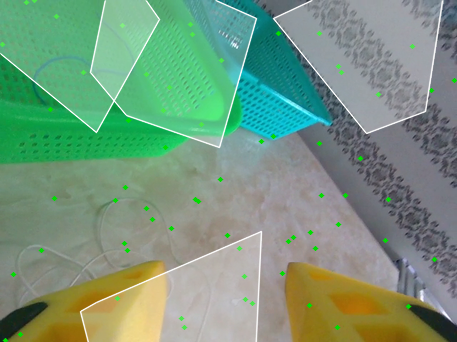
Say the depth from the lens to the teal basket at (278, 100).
401 mm
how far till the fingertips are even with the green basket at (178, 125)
135 mm
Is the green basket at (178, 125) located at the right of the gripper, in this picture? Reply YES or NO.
NO
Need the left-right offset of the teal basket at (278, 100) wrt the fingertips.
right 75 mm
